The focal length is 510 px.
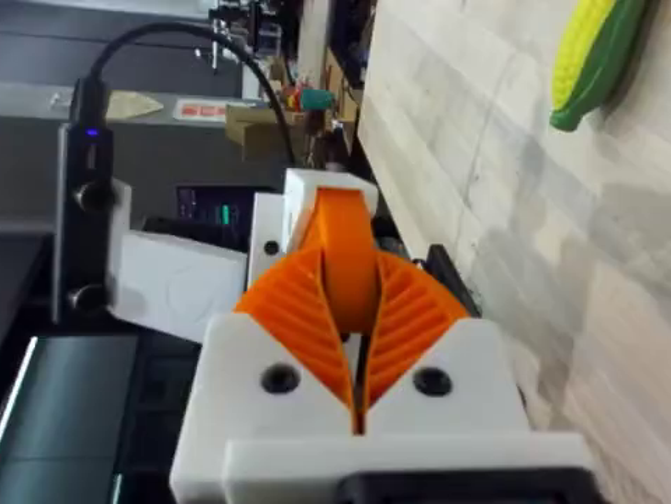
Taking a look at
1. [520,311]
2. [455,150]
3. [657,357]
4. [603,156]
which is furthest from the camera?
[455,150]

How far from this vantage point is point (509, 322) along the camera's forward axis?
37.8cm

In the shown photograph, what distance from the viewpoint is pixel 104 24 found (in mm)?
3906

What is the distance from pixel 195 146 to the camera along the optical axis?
301.0 centimetres

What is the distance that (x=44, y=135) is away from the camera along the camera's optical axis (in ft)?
9.64

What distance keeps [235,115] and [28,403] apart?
2.13 metres

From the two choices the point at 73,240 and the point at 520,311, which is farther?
the point at 520,311

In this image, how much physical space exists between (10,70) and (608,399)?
3827 millimetres

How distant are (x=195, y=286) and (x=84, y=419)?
3283 millimetres

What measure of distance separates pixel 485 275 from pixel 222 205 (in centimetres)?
169.5

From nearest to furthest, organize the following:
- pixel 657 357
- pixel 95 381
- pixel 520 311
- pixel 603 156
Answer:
pixel 657 357, pixel 603 156, pixel 520 311, pixel 95 381

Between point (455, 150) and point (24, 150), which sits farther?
point (24, 150)

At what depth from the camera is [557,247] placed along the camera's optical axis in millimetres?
319

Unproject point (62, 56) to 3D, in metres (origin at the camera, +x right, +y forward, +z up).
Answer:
(-1.836, 3.441, 1.314)

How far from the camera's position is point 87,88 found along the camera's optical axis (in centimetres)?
28.2

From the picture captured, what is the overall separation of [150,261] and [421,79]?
0.40m

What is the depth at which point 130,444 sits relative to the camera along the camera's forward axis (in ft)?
9.97

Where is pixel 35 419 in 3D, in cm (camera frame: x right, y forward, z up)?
(-175.4, 302.8, -97.9)

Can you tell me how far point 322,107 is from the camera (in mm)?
1767

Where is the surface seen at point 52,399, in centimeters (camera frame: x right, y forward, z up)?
(-172.0, 314.3, -89.8)

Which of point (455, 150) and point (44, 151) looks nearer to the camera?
point (455, 150)

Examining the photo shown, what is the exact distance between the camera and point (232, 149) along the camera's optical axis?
9.861 feet

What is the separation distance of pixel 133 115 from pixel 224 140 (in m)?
0.56
